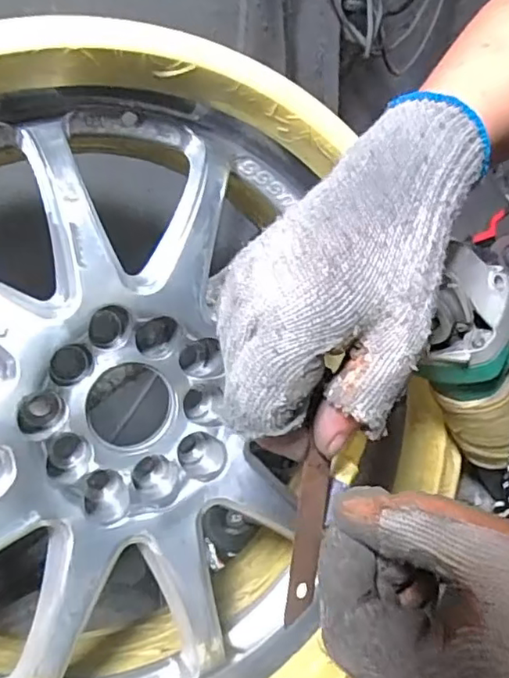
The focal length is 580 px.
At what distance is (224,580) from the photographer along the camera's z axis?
1.790 feet

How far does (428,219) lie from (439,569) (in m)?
0.14

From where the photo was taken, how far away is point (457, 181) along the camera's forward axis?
24.5 centimetres

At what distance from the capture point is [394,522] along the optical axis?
0.24m

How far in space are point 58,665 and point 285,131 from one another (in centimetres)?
37.8

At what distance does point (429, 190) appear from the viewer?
23.7cm

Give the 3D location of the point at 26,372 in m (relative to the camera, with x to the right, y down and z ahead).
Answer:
(-0.135, 0.017, 0.360)

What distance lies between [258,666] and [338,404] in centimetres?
31.3

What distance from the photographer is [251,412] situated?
0.747 ft

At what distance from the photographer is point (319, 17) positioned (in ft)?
2.28

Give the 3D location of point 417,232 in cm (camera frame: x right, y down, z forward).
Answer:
(6.7, -4.5, 23.1)

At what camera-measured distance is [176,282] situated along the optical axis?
0.39 meters

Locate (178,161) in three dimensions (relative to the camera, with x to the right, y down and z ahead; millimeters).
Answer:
(-63, -155, 489)

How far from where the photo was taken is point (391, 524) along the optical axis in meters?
0.24

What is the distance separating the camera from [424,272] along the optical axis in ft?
0.77

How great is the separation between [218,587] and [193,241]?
0.32 m
